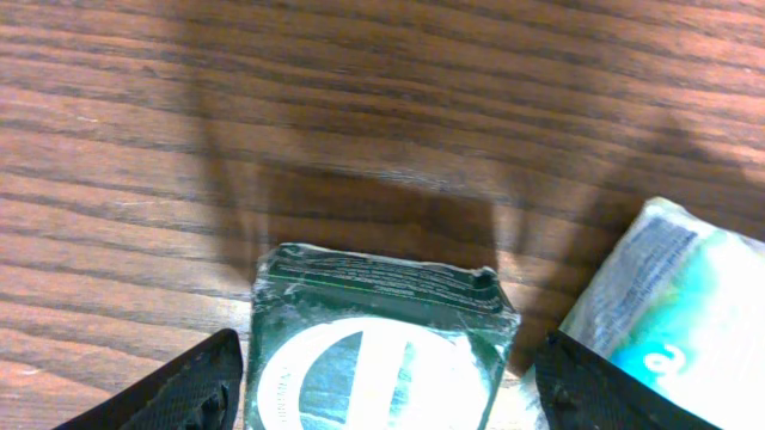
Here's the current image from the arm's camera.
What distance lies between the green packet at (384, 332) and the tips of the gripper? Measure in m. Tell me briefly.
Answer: The green packet at (384, 332) sits 0.013 m from the gripper's fingertips.
